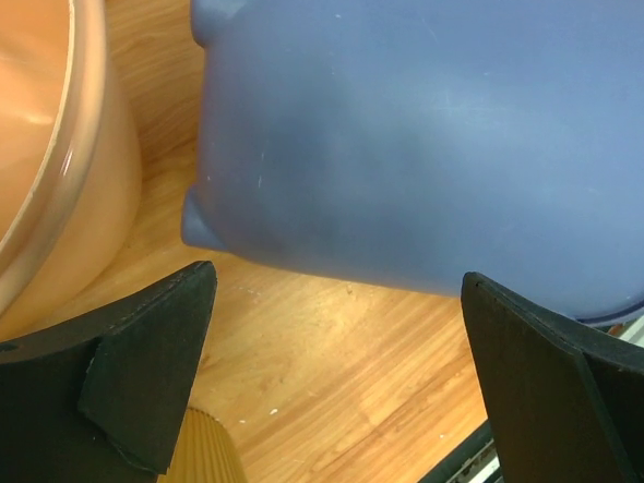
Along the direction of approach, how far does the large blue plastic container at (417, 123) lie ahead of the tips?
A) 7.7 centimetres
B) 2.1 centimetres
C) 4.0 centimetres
A
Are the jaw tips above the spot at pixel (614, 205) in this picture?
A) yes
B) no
B
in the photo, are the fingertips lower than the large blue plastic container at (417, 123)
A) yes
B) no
A
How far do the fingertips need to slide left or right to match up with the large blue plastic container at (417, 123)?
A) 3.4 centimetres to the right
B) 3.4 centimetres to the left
A
